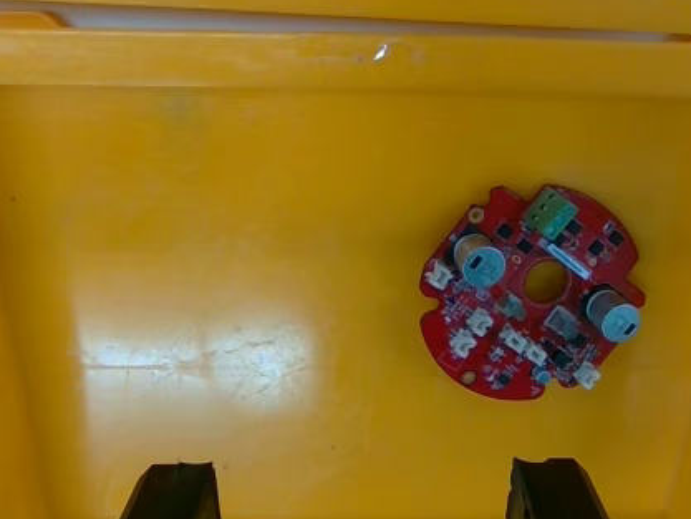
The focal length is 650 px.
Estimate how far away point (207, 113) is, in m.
0.23
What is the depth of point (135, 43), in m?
0.16
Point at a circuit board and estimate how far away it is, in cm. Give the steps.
Pixel: (484, 325)
Edges: (421, 291), (640, 291)
Apparent span = 640 − 421 = 219 px
Physical span ≈ 9.1 cm
Distance = focal length × physical span / apparent span = 650 × 9.1 / 219 = 27.0 cm
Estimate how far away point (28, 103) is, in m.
0.23
